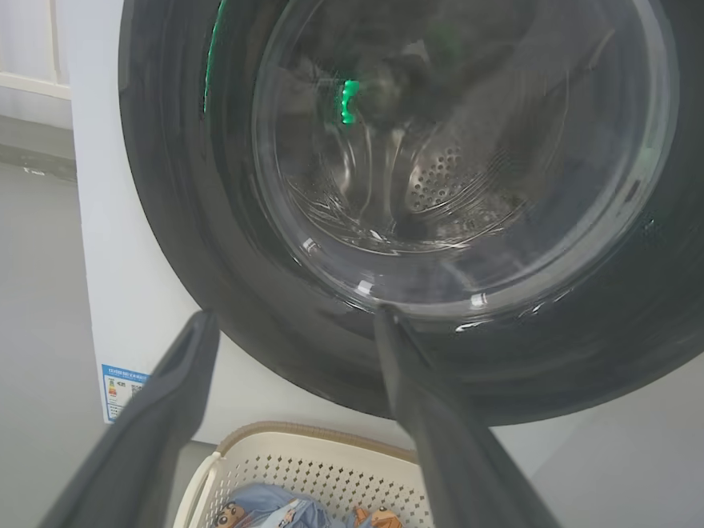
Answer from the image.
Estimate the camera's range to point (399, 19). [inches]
11.0 in
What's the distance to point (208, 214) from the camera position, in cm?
31.0 cm
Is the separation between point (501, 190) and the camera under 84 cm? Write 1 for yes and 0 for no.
1
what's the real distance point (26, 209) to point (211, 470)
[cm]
87.1 cm
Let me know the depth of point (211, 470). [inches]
14.5 in
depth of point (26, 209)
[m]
0.849 m
